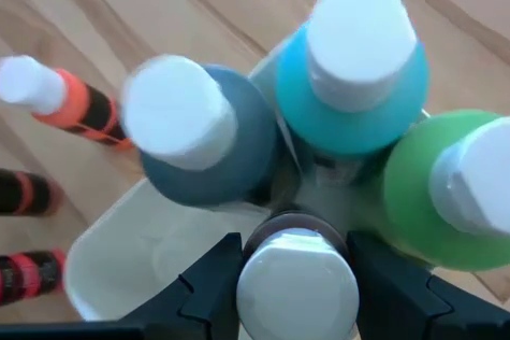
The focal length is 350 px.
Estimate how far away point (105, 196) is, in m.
0.273
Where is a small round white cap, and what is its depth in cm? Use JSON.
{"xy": [508, 187], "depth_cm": 7.6}
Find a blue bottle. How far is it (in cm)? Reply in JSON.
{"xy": [352, 66], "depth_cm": 8.5}
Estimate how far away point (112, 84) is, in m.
0.282
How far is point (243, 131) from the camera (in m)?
0.112
